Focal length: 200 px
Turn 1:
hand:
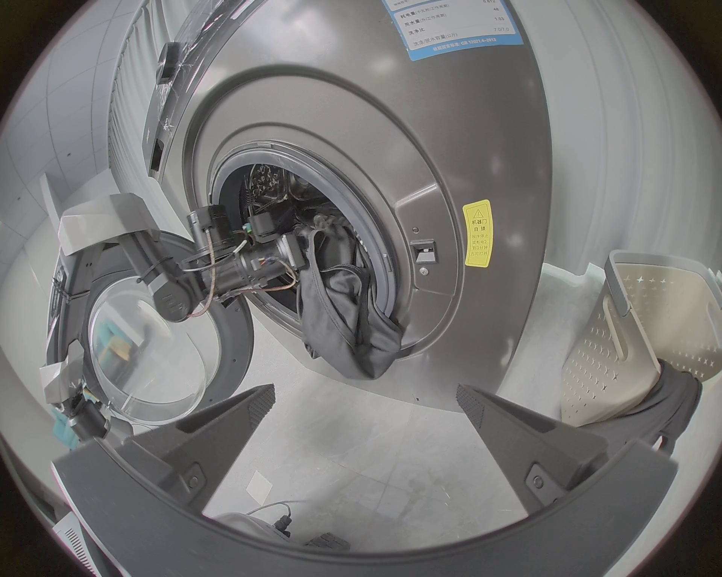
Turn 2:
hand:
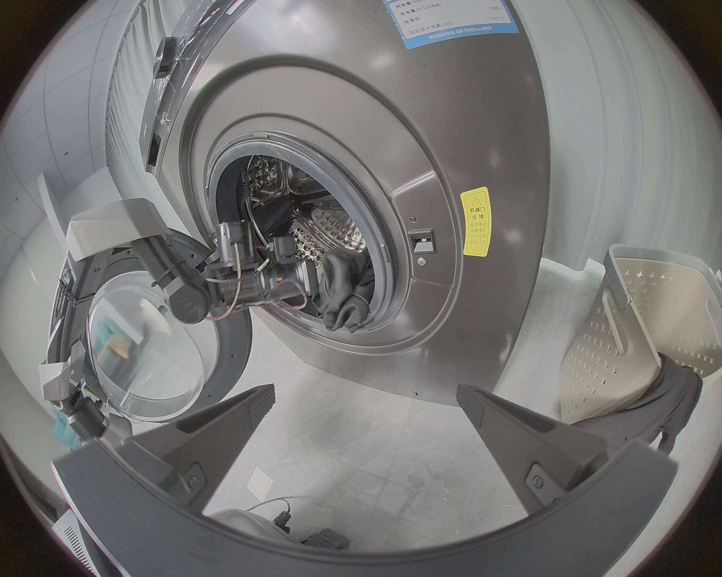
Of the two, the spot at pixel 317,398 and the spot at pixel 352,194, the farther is the spot at pixel 317,398.
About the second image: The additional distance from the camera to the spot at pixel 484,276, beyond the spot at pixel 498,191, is 49 millimetres.
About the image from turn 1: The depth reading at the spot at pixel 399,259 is 185 millimetres.
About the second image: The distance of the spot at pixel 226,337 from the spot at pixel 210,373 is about 104 millimetres.
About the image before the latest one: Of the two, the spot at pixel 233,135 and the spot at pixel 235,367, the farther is the spot at pixel 235,367.
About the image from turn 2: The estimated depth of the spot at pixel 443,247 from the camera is 156 millimetres.
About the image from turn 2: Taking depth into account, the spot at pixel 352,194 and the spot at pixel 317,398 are 625 millimetres apart.
